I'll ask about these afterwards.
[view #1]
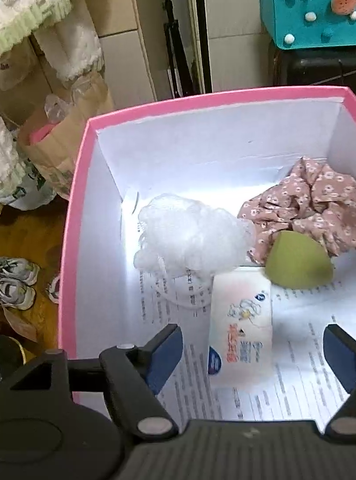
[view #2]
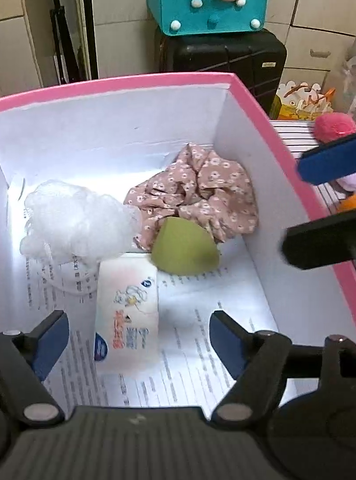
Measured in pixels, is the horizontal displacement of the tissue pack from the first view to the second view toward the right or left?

left

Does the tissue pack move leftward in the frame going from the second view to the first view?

no

